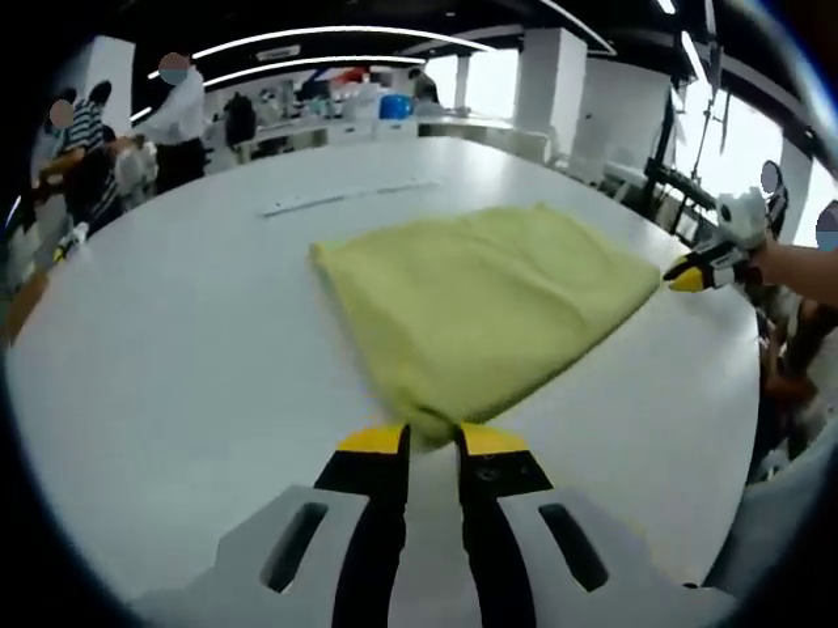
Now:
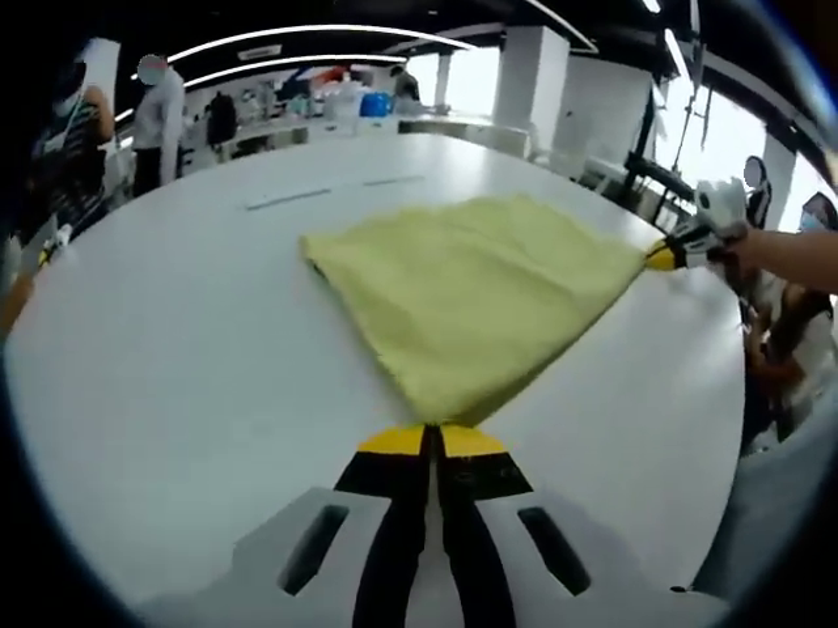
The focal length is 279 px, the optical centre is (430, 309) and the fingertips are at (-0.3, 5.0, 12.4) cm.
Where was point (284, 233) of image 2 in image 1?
[297, 241]
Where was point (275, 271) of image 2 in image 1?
[285, 280]
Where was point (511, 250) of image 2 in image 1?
[522, 262]
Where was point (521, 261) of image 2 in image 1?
[532, 273]
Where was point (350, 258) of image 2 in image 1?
[361, 268]
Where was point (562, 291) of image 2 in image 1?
[572, 305]
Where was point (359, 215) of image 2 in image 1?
[375, 223]
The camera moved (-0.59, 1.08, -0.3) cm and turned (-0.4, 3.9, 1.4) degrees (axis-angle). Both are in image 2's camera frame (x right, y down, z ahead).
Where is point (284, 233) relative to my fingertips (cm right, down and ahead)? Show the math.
Match in image 1: (297, 241)
Lens distortion: too large to triangulate
Depth by eye ≈ 26.2 cm
Right of the camera ≈ -15.6 cm
Down from the camera ≈ -8.1 cm
From the fingertips = (right, down, depth) − fingertips = (-15.6, -8.1, 26.2) − (-0.3, 5.0, 12.4) = (-15.3, -13.1, 13.8) cm
Would closing now pinch that exact spot? no
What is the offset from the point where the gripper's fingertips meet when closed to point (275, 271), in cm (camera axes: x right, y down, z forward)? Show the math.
Match in image 1: (285, 280)
Lens distortion: too large to triangulate
Depth by eye ≈ 21.1 cm
Right of the camera ≈ -13.2 cm
Down from the camera ≈ -3.2 cm
From the fingertips = (right, down, depth) − fingertips = (-13.2, -3.2, 21.1) − (-0.3, 5.0, 12.4) = (-12.9, -8.2, 8.7) cm
Would closing now pinch that exact spot? no
